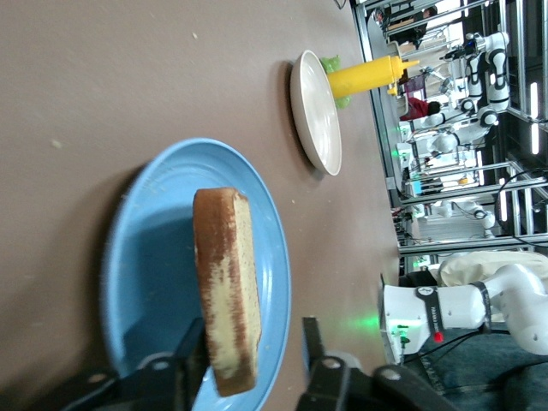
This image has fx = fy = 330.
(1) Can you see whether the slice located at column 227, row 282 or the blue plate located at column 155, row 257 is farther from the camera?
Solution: the blue plate
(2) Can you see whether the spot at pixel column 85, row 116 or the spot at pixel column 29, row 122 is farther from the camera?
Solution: the spot at pixel column 85, row 116
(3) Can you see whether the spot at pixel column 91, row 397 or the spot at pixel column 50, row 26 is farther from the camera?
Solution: the spot at pixel column 50, row 26
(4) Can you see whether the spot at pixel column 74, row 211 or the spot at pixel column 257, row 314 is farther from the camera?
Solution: the spot at pixel column 257, row 314
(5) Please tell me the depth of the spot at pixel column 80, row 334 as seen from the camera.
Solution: 159 mm
